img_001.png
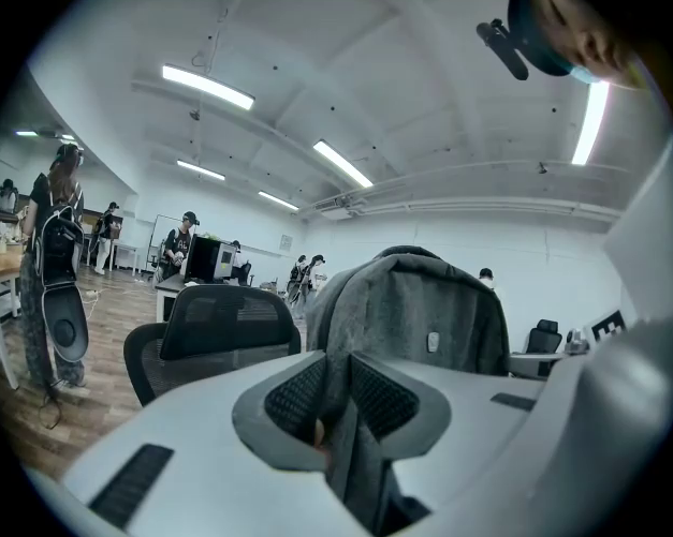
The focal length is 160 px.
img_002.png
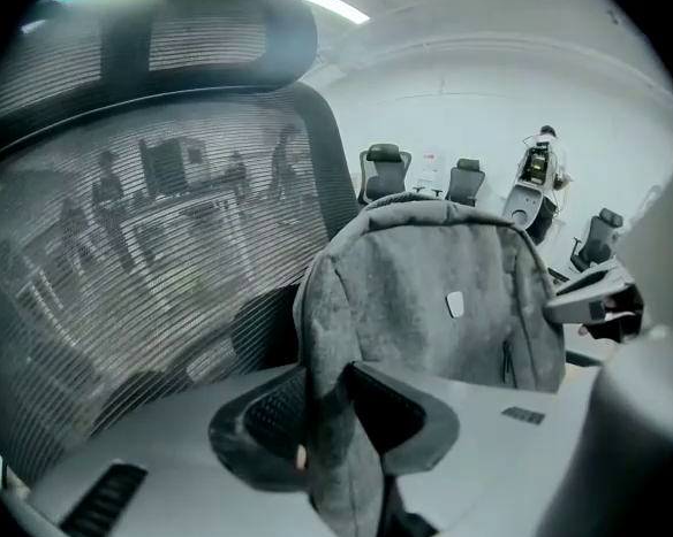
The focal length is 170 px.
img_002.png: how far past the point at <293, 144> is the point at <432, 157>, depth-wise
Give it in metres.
2.060 m
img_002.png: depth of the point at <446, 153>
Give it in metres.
2.090 m
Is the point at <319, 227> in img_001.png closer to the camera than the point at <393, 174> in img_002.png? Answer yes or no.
no
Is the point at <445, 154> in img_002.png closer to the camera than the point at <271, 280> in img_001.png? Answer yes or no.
yes
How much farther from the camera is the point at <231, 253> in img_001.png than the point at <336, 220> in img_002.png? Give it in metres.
1.624 m
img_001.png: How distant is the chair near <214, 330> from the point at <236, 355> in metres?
0.114 m
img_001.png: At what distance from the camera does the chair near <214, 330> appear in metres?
0.321 m
